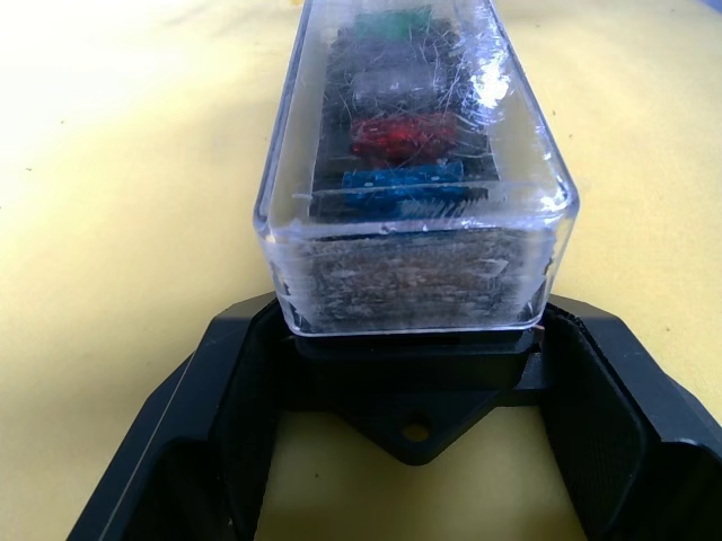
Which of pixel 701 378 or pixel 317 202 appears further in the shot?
pixel 701 378

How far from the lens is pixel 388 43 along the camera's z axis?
9.3cm

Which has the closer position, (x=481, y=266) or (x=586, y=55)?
(x=481, y=266)

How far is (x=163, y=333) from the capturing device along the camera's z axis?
0.339 feet

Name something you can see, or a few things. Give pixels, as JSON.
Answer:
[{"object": "clear cover", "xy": [412, 169]}]

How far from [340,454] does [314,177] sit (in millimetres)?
53

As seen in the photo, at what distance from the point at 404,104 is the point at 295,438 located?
0.214 ft

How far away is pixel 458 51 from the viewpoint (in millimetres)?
89

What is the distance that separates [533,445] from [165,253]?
0.328ft

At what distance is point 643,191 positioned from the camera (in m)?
0.13

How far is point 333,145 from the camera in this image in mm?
70

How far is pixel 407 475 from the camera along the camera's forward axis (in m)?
0.08

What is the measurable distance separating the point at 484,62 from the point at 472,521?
0.280 feet

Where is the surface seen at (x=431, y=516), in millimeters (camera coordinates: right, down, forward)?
(13, 45, 79)

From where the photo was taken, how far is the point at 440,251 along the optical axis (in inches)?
2.34

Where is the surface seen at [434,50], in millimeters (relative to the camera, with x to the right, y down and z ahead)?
(15, -44, 90)

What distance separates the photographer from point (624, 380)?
61 millimetres
